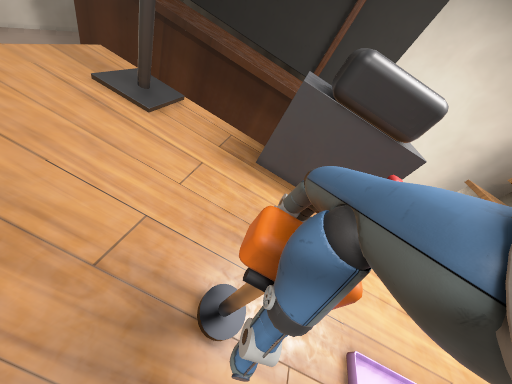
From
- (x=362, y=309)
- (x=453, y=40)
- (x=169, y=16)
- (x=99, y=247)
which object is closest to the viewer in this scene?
(x=99, y=247)

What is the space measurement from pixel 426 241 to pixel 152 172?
61.4 centimetres

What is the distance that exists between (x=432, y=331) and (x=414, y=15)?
8.992 feet

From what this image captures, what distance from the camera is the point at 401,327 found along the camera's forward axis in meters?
0.59

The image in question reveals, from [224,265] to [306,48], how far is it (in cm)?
248.3

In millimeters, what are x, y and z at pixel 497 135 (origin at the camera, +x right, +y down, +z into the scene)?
(2974, -696, 2299)

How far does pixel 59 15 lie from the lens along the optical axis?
82.22 inches

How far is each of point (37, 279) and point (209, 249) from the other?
0.976 ft

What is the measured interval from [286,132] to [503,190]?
389.1 centimetres

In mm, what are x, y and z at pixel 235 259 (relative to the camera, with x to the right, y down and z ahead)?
(-54, 178, 492)

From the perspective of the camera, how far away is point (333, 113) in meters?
0.62

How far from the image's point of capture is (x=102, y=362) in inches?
11.32

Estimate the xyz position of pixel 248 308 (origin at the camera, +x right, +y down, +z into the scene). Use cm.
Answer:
(-1.7, 26.8, 42.9)

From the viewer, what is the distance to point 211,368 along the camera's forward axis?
1.107 feet

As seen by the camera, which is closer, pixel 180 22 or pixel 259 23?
pixel 180 22

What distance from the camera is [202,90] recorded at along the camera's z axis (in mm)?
1758

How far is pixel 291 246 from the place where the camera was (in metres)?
0.12

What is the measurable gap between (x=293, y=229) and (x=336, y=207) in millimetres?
81

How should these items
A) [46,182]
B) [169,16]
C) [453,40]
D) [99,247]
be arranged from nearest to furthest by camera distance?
[99,247]
[46,182]
[169,16]
[453,40]

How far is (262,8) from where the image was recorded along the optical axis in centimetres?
198.3

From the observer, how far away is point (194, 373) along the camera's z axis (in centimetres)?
32.4

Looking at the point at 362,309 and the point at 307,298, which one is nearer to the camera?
the point at 307,298

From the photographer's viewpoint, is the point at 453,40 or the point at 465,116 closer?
the point at 453,40
